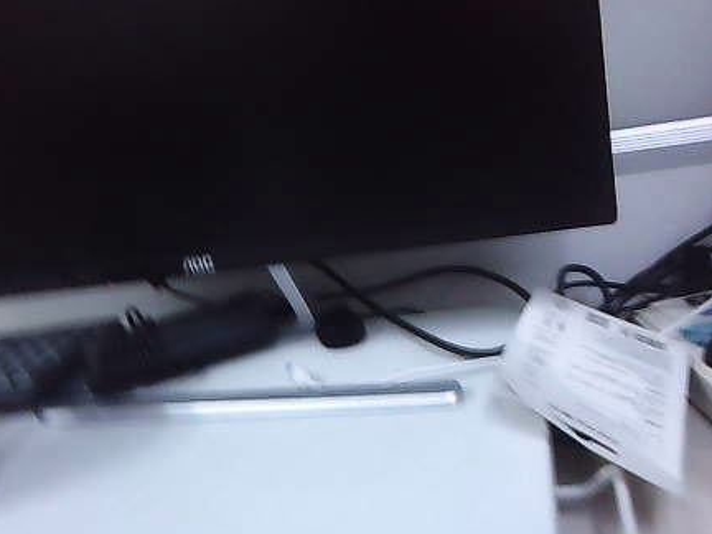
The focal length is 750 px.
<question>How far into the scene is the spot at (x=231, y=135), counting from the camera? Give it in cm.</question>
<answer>47.2 centimetres</answer>
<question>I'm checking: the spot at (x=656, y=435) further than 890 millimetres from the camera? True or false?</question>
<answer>false</answer>
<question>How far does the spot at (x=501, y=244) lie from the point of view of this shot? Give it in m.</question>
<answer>0.616 metres</answer>
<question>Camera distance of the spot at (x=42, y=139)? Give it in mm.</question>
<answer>507 millimetres</answer>
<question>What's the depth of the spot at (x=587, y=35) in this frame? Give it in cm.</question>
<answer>40.9 centimetres</answer>
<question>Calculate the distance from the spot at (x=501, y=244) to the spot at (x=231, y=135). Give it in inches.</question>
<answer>9.9 inches</answer>
